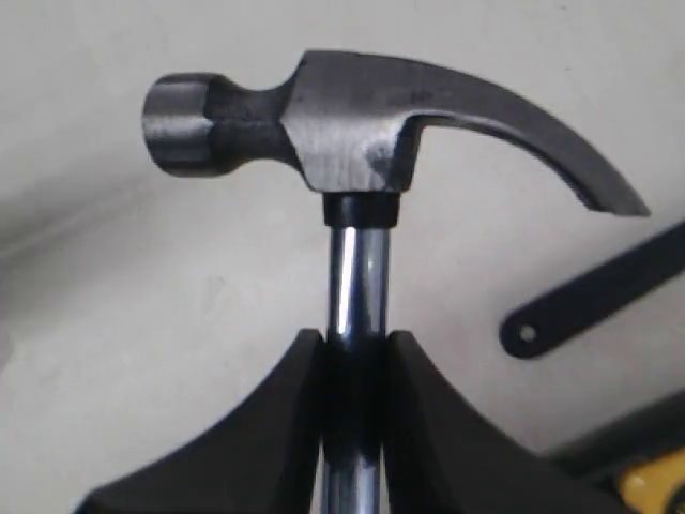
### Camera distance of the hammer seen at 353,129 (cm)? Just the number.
10.1

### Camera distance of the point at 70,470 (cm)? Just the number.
28.2

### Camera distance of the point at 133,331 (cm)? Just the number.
28.3

